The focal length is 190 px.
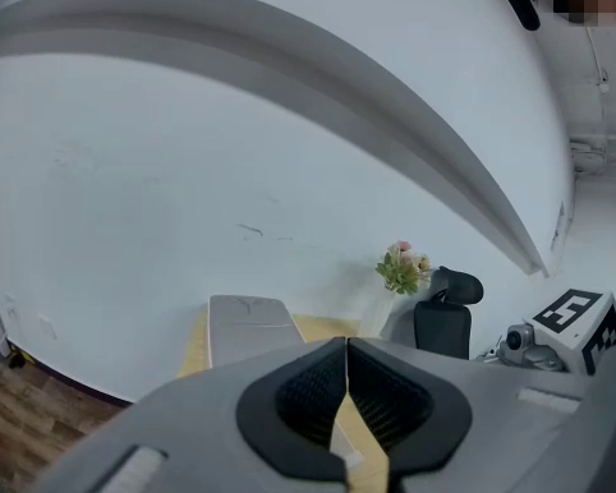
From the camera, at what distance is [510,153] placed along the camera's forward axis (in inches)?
21.16

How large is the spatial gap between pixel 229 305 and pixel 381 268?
0.440 m

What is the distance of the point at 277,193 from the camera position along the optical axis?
551 millimetres

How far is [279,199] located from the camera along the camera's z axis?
557 mm

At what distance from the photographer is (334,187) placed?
58.4 cm

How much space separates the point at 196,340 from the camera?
0.430 m

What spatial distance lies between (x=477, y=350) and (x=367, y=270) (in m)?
1.823

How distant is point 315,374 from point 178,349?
0.754 m

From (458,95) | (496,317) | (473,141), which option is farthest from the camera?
(496,317)

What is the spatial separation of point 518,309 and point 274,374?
3.150 meters

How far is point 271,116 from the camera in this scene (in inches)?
19.12

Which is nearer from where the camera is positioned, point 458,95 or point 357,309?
point 458,95

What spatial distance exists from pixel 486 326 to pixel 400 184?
5.619 feet

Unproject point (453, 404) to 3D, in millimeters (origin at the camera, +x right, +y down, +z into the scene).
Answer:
(40, 48, 37)

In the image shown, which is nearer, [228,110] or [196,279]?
[228,110]

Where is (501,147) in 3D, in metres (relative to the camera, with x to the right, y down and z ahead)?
(0.803, -0.439, 0.511)

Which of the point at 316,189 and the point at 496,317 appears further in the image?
the point at 496,317

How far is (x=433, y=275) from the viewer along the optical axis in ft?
2.627

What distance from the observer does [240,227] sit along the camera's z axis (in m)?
0.551

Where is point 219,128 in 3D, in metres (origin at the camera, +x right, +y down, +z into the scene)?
(-0.248, -0.311, 0.464)

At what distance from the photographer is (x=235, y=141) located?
0.484 meters

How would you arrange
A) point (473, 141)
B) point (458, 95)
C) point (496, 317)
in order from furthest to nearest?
point (496, 317), point (473, 141), point (458, 95)

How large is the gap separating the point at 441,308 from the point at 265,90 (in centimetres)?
109.0
